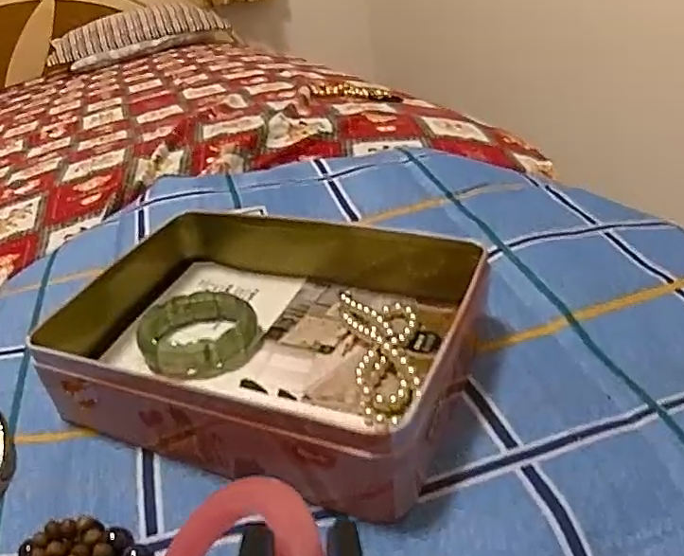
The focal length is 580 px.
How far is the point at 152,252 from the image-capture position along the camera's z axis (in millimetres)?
345

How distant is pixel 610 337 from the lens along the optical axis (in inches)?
11.22

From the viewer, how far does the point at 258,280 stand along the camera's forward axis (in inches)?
14.41

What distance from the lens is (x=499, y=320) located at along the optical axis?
0.313m

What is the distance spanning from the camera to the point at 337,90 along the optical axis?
0.854 metres

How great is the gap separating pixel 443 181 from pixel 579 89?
49.19 inches

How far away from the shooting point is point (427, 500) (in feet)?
0.700

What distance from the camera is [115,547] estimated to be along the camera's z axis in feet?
0.604

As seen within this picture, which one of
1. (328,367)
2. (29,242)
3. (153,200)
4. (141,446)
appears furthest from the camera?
(29,242)

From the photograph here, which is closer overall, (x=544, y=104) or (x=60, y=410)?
(x=60, y=410)

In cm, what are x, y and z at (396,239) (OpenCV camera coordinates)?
(3.0, -2.2, 31.6)

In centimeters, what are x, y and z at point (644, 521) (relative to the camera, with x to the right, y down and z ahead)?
(11.9, 8.7, 18.7)

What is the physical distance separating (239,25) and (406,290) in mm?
2270

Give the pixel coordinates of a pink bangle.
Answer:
[241,507]

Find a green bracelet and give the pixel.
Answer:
[200, 333]

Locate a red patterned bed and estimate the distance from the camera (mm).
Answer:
(8,193), 604 mm

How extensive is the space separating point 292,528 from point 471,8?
1.975m

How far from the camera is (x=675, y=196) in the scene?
1.248 metres

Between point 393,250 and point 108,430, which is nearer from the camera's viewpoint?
point 108,430

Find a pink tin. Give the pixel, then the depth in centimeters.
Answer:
(217, 439), 22.1 centimeters

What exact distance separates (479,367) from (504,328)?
1.48 inches

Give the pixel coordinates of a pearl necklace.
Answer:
(387,354)
